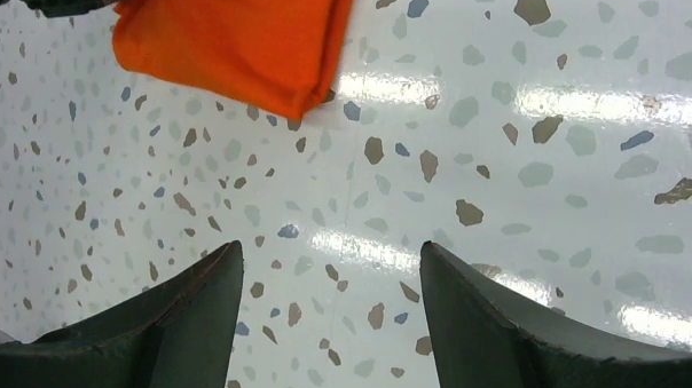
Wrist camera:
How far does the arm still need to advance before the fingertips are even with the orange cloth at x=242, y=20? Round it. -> roughly 24cm
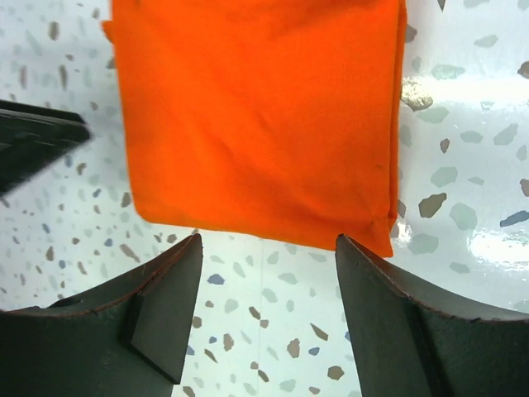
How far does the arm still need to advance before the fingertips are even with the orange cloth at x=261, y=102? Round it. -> roughly 11cm
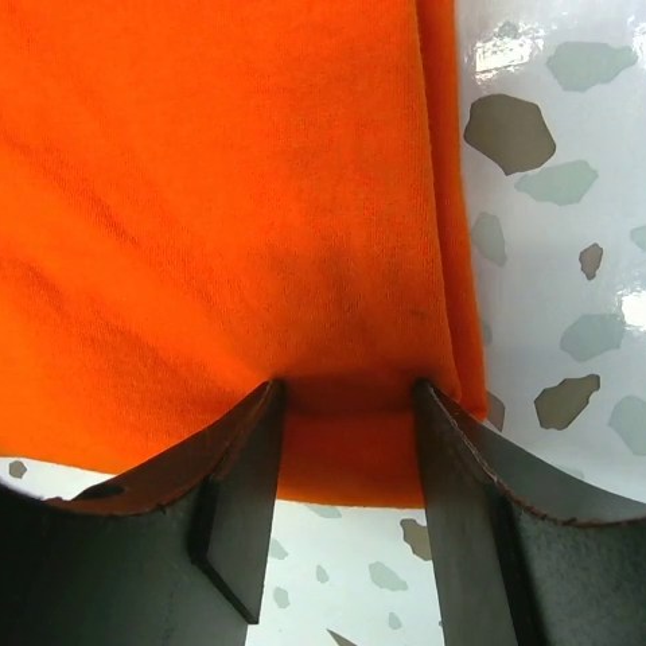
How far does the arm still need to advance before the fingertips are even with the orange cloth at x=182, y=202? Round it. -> roughly 3cm
